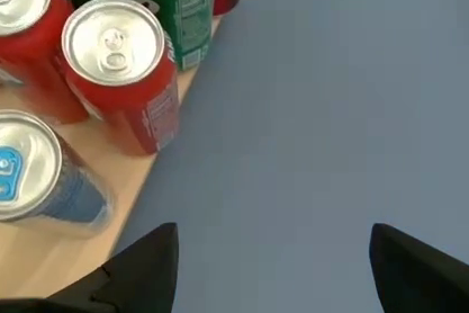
With the gripper as reference, the blue-tabbed can at pixel column 2, row 168 sits to the left.
The blue-tabbed can at pixel column 2, row 168 lies at roughly 0.162 metres from the camera.
Seen from the wrist camera, the blue-tabbed can at pixel column 2, row 168 sits off the gripper axis vertically, at 0.003 metres up.
